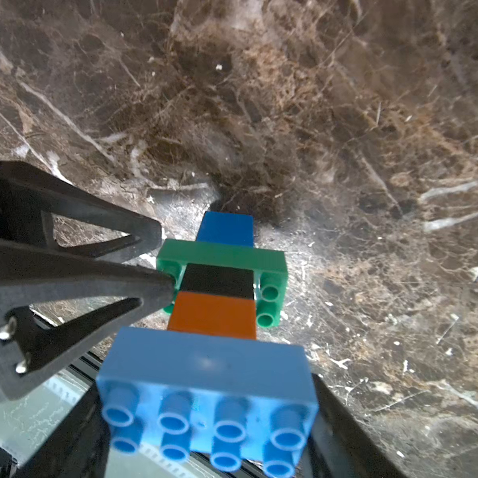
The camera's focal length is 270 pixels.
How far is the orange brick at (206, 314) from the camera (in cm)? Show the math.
True size: about 3.2 cm
Endpoints: (173, 310), (255, 320)
Size in the image = sqrt((255 - 173)^2 + (320 - 310)^2) = 83 px
Distance = focal length * true size / size in the image = 270 * 3.2 / 83 = 10.4 cm
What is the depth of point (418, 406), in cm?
20.2
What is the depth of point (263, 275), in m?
0.13
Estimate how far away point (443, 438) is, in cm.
20.8
